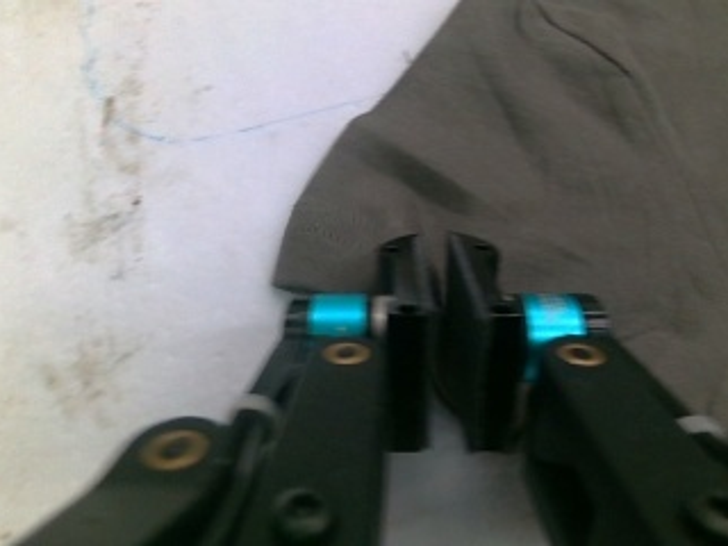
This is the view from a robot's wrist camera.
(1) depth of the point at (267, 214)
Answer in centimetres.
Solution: Around 12.6 cm
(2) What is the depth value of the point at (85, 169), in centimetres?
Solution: Around 13.5 cm
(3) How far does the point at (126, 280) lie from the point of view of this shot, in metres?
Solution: Around 0.120 m
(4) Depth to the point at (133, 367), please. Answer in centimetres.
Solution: Around 11.1 cm
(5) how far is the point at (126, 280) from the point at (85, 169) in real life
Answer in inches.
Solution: Around 1.5 in
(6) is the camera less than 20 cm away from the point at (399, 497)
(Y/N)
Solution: Y
